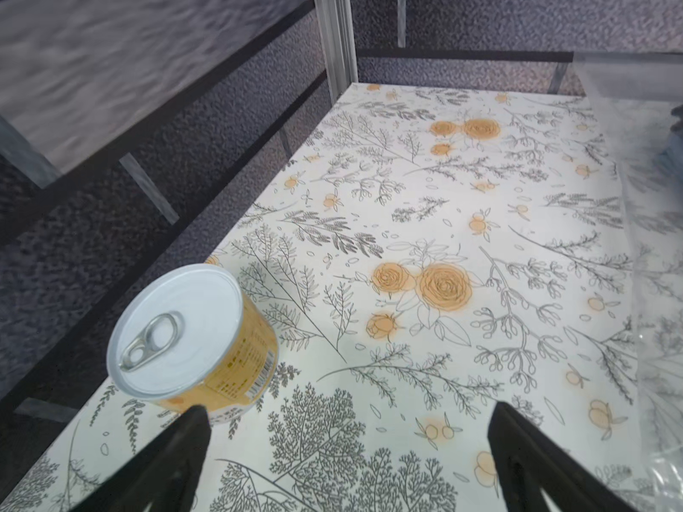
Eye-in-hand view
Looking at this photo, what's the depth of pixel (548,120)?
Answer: ~12.2 in.
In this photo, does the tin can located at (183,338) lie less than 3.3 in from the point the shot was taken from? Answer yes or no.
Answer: No.
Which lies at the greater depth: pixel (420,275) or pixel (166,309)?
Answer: Pixel (420,275).
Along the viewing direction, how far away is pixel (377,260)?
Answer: ~9.4 in.
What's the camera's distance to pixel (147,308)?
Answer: ~6.6 in.
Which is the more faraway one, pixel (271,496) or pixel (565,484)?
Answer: Pixel (271,496).
